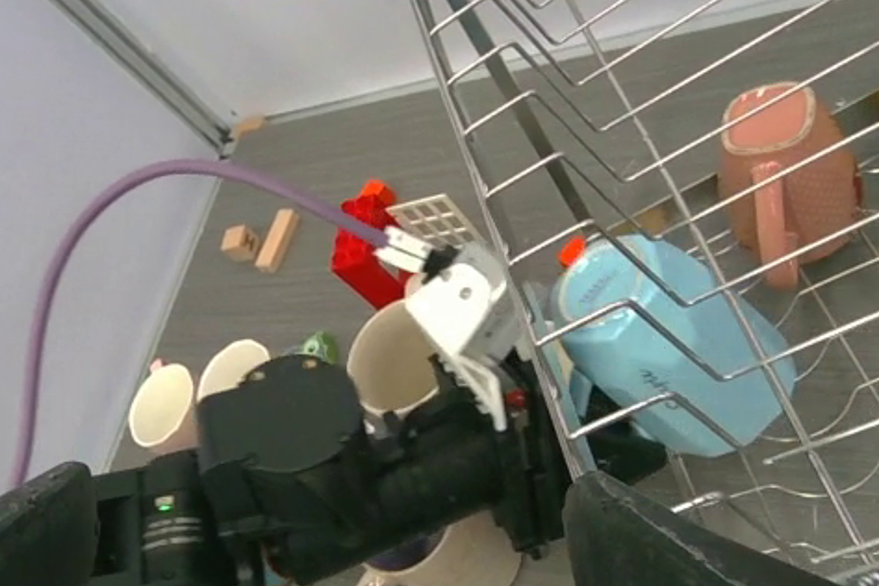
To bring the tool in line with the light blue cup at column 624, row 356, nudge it right.
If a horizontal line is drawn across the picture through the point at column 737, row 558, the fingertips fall above it.
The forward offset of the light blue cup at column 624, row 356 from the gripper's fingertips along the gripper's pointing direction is 16.5 centimeters.
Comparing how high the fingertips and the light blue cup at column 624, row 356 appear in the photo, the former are lower.
